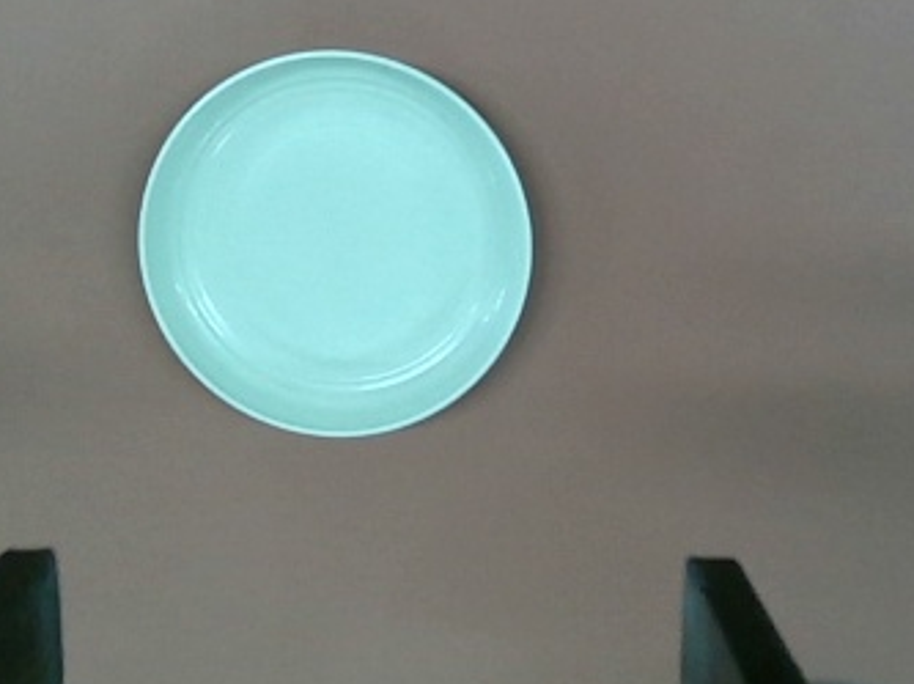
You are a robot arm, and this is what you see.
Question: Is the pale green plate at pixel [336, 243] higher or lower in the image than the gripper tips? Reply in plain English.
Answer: The pale green plate at pixel [336, 243] is higher in the image.

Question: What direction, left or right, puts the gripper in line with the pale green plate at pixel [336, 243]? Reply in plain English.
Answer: Confirmed: left.

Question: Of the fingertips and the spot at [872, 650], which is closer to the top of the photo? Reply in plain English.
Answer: The fingertips are closer to the top edge than the spot at [872, 650].

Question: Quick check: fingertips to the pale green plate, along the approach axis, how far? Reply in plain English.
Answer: Estimated 39.1 centimetres.

